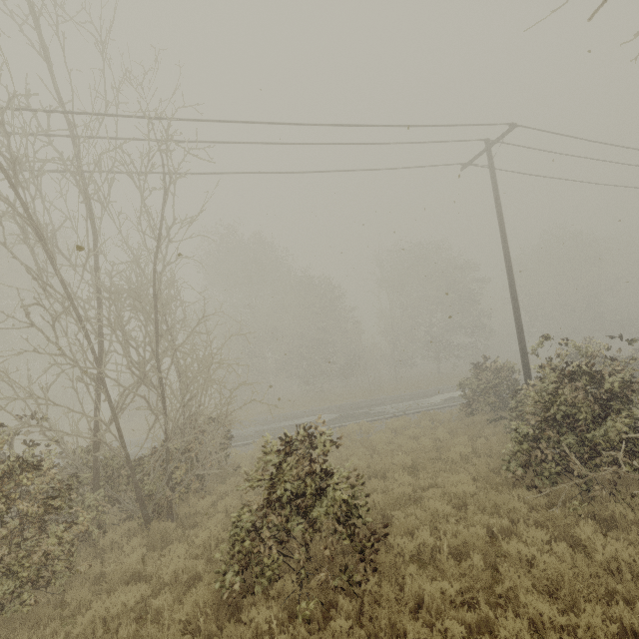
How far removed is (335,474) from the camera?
6121 millimetres

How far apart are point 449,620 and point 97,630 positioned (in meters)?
5.62

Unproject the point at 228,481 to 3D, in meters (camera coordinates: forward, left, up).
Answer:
(10.97, 3.14, -5.57)

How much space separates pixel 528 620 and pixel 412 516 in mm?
2978

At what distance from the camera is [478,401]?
1648cm

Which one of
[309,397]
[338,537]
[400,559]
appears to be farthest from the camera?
[309,397]

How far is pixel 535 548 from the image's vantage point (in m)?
5.65

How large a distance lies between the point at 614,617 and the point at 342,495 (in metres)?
3.98

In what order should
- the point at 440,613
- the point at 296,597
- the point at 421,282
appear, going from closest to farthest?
the point at 440,613, the point at 296,597, the point at 421,282

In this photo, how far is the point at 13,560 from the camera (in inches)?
209

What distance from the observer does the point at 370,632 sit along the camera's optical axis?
15.6 feet

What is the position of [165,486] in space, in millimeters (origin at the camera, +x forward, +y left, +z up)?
(8859, 4277, -4637)

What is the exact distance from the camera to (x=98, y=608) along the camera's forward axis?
5.31m

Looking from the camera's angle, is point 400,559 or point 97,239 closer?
point 400,559

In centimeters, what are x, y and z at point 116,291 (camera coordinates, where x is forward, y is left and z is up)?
(907, 577, 81)

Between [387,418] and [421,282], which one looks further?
[421,282]

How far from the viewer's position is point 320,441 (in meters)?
6.63

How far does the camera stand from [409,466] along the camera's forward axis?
10812 millimetres

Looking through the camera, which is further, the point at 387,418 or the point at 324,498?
the point at 387,418

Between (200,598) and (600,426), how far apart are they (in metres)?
8.54
